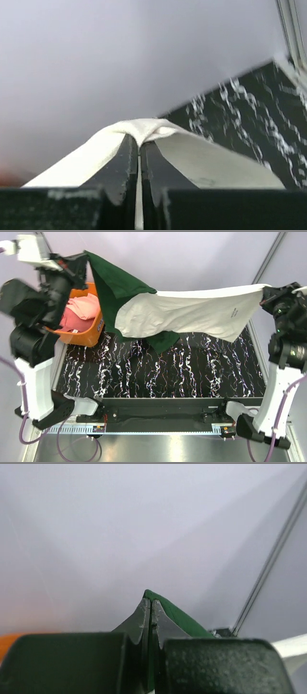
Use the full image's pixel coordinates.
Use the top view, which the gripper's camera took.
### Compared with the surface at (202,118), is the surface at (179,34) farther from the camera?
no

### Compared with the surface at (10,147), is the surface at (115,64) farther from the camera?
no

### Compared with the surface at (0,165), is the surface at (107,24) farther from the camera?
no

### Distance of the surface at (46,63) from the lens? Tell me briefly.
Depth: 654 millimeters.

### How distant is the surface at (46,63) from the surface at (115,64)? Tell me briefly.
Roughly 165 millimeters.

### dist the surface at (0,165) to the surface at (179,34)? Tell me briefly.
~705 millimeters

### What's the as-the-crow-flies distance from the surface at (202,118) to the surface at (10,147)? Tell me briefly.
Straight line: 582 millimeters.

